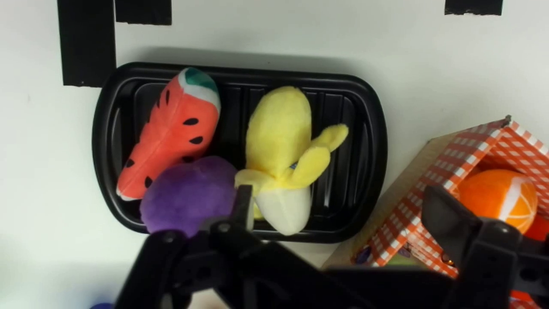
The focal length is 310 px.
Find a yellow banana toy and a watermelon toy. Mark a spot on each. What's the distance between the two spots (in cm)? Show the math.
Yellow banana toy: at (280, 133), depth ≈ 24.3 cm
Watermelon toy: at (179, 133), depth ≈ 24.5 cm
Difference in the image plane ≈ 7.8 cm
Depth difference = 24.5 - 24.3 = 0.2 cm
Straight-line distance = √(difference in the image plane² + depth difference²) = √(7.8² + 0.2²) = 7.8 cm
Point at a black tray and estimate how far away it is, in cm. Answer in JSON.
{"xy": [379, 128], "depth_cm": 26.9}
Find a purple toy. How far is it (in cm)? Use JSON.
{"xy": [188, 193], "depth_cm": 23.5}
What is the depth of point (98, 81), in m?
0.297
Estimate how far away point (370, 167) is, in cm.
27.9
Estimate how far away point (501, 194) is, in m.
0.217
